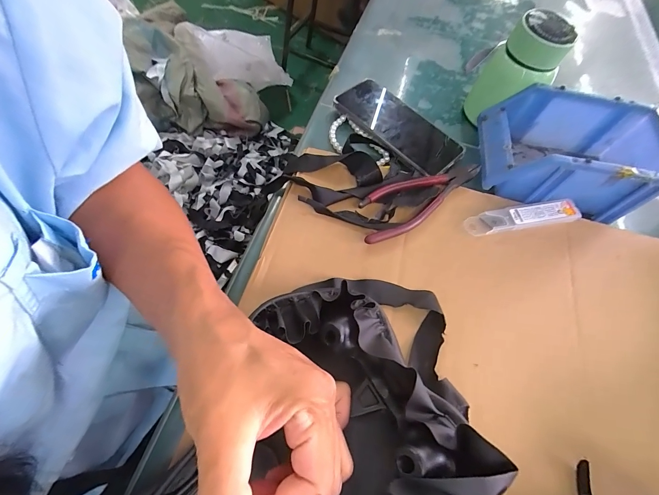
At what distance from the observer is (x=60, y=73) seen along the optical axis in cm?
15.0

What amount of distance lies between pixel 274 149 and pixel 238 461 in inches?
49.60

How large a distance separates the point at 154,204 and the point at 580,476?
0.38m

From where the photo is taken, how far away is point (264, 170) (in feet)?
3.98

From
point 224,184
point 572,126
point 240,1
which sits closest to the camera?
point 572,126

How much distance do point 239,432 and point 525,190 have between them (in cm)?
35.5

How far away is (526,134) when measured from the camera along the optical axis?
15.94 inches

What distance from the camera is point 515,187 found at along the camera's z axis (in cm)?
33.7

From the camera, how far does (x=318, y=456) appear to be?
13.6 centimetres

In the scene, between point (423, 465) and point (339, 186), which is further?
point (339, 186)

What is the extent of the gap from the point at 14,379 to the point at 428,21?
710mm

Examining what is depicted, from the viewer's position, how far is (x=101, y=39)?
0.16 meters

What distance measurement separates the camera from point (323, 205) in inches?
12.17

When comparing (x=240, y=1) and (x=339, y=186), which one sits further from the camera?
(x=240, y=1)

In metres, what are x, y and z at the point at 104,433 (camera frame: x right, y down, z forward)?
(-0.230, 0.190, 0.318)

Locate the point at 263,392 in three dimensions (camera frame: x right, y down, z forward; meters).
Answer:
(-0.030, 0.066, 0.141)

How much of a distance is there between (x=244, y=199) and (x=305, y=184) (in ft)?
2.70

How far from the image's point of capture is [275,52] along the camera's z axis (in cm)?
177.2

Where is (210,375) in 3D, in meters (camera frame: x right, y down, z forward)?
(-0.053, 0.058, 0.140)

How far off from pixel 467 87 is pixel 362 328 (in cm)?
43.6

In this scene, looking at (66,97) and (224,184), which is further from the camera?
(224,184)

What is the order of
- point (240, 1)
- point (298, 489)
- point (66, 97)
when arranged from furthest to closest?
point (240, 1)
point (66, 97)
point (298, 489)

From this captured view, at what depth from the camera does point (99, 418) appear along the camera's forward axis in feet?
1.01
